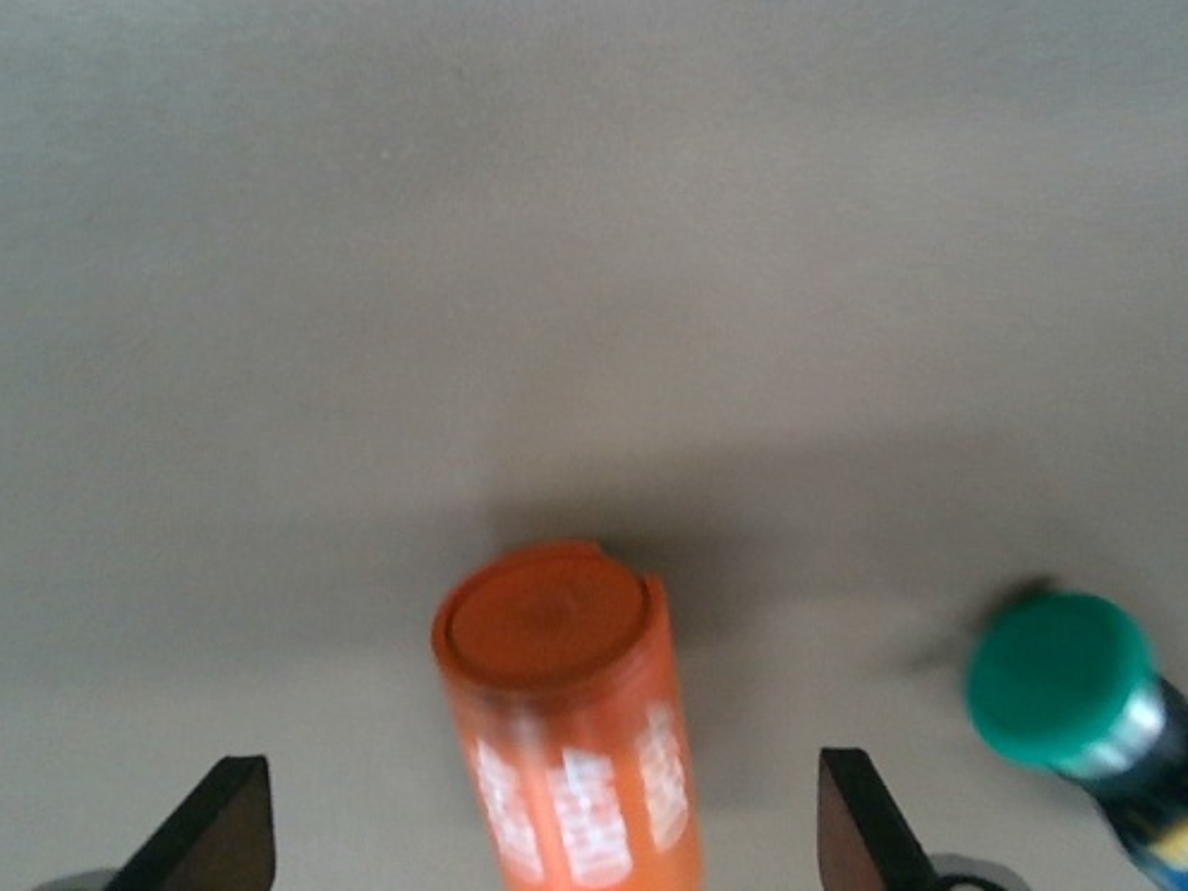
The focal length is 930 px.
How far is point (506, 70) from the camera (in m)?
0.150
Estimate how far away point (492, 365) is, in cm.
17.5
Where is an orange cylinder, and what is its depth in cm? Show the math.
Location: (573, 760)
Edges: (471, 776), (685, 733)
Size in pixels = √((685 - 471)² + (776 - 733)²) = 218 px
Physical size ≈ 4.2 cm
Distance from the camera = focal length × physical size / size in pixels = 930 × 4.2 / 218 = 17.9 cm
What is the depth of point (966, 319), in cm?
17.0
